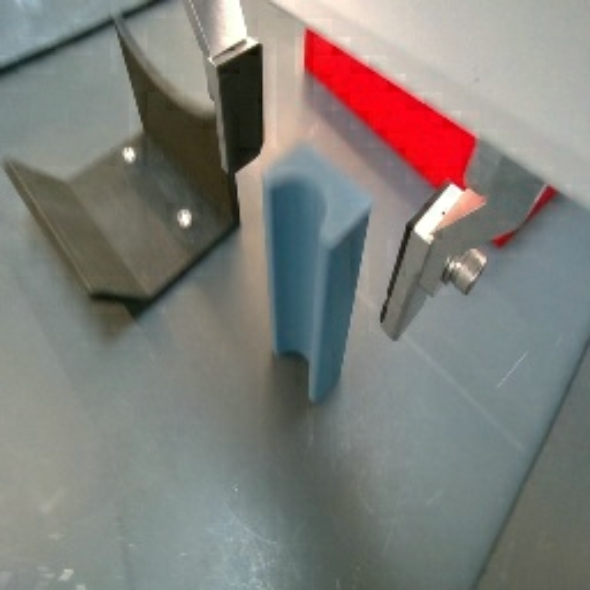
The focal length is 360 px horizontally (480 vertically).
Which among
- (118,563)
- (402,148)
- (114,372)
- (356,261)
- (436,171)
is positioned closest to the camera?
(356,261)

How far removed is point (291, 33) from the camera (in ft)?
1.302

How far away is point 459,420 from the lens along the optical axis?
0.652ft

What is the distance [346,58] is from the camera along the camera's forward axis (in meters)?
0.310

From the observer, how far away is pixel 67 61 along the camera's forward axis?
370 mm

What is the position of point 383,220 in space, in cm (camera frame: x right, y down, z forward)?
(7.1, -4.3, 26.8)

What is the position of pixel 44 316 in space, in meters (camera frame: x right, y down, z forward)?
(-0.156, 0.009, 0.229)

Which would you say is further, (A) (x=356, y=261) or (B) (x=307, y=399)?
(B) (x=307, y=399)

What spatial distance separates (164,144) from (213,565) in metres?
0.228

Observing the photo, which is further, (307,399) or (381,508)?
(307,399)

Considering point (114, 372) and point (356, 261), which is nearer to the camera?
point (356, 261)

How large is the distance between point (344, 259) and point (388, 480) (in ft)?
0.329

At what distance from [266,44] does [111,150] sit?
186 mm

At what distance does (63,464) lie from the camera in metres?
0.188

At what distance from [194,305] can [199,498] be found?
0.091m

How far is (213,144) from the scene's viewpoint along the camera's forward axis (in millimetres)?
227

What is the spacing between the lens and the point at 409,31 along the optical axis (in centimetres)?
7.1

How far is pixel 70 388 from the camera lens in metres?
0.207

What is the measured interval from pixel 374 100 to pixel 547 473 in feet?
0.768

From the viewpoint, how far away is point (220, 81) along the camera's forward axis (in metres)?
0.112

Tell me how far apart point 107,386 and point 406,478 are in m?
0.170

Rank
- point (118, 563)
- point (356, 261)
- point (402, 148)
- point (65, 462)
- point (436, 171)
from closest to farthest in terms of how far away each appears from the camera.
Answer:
point (356, 261) → point (118, 563) → point (65, 462) → point (436, 171) → point (402, 148)

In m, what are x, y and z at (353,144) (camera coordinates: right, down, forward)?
(0.056, -0.099, 0.309)
